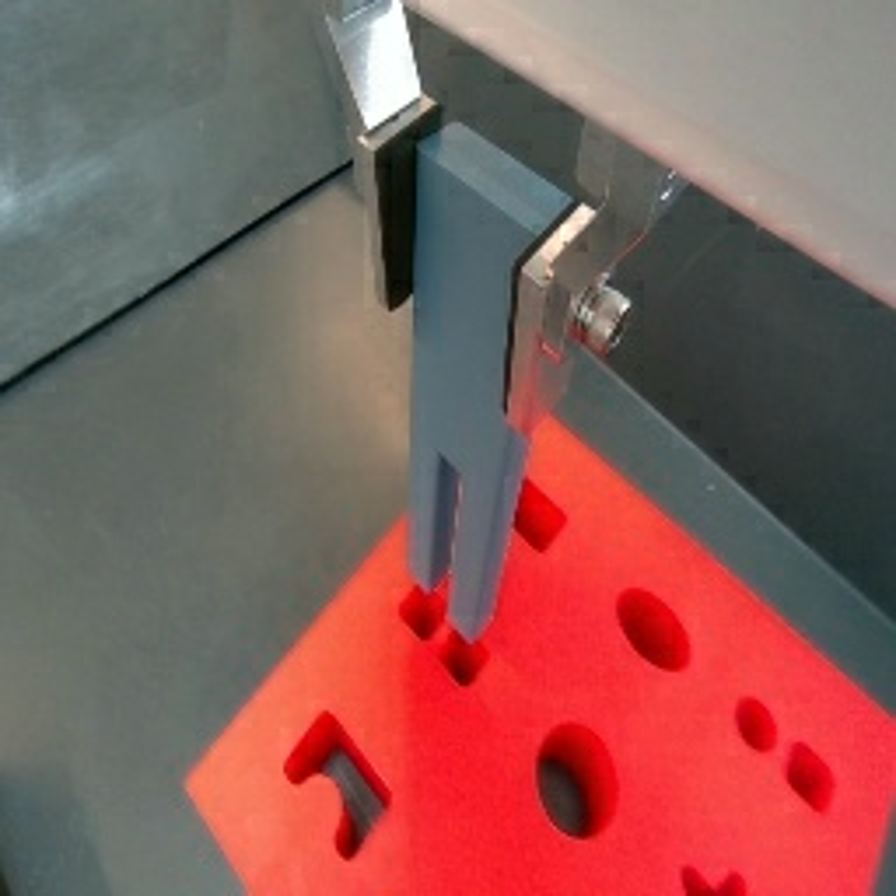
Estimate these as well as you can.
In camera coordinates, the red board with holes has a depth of 0.243 m.
